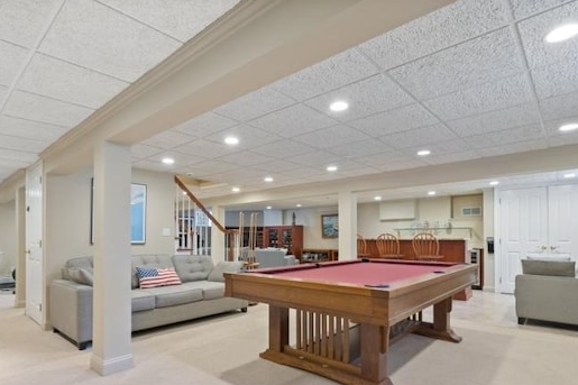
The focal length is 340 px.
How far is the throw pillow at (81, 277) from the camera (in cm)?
385.1
